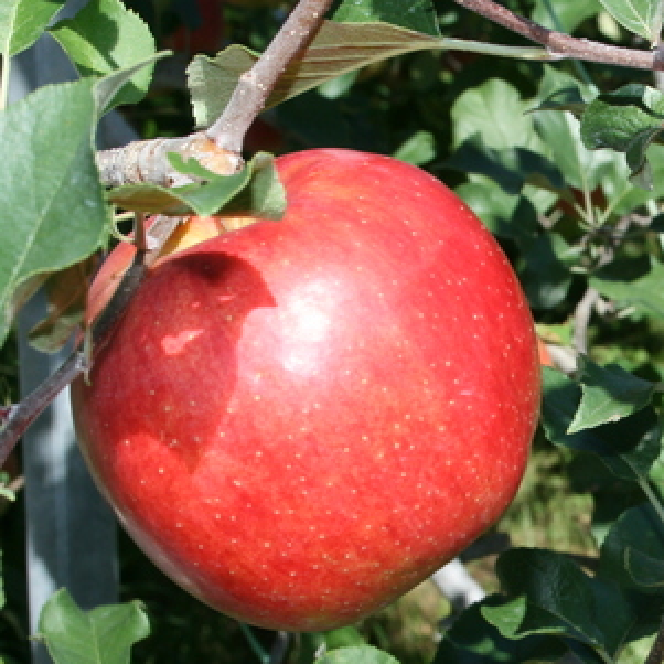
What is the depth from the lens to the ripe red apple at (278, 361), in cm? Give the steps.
Opposite edges: (129, 533), (504, 252)
Real span across the line of sight ≈ 8.8 cm
Apparent span = √((504 - 129)² + (533 - 252)²) = 469 px
Focal length ≈ 3980 px
Distance = focal length · real span / apparent span = 3980 · 8.8 / 469 = 74.7 cm
